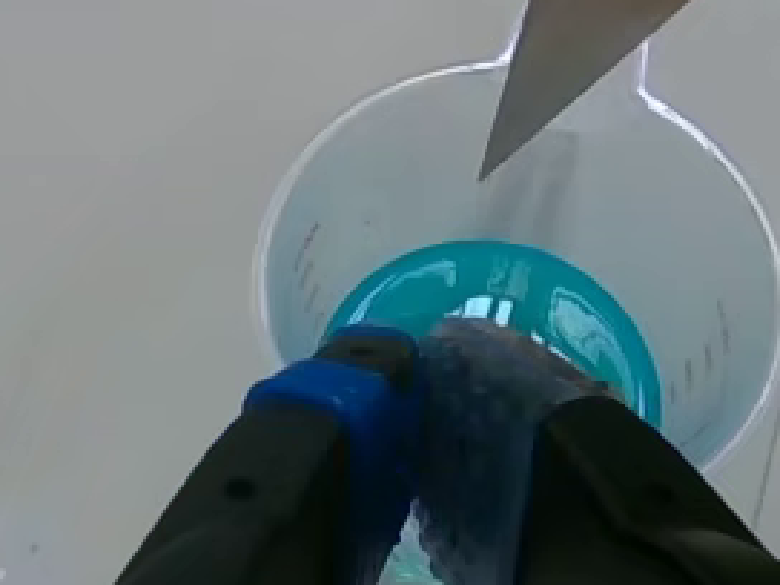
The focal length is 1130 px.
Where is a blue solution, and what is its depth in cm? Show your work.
Position in the image: (517, 285)
Edge pixels: (374, 272), (650, 353)
Apparent size = √((650 - 374)² + (353 - 272)²) = 288 px
Real size ≈ 6.3 cm
Distance = focal length × real size / apparent size = 1130 × 6.3 / 288 = 24.7 cm
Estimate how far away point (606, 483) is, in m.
0.093
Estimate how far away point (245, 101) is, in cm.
31.0
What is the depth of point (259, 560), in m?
0.083
